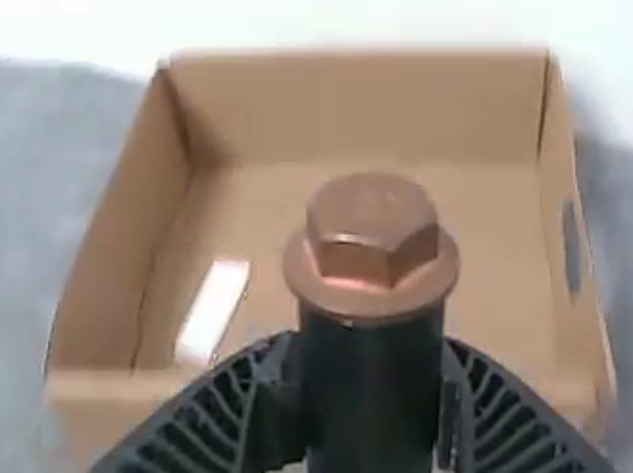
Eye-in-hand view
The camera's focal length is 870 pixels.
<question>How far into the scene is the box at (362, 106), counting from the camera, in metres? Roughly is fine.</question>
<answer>About 0.43 m.</answer>
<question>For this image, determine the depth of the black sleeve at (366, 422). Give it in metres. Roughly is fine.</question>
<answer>About 0.12 m.</answer>
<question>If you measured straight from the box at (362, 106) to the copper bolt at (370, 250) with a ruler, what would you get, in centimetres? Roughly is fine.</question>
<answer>About 33 cm.</answer>
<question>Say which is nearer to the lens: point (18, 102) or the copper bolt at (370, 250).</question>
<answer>The copper bolt at (370, 250).</answer>
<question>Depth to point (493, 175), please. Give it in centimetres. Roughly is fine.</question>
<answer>About 44 cm.</answer>
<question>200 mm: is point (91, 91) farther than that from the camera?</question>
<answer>Yes.</answer>
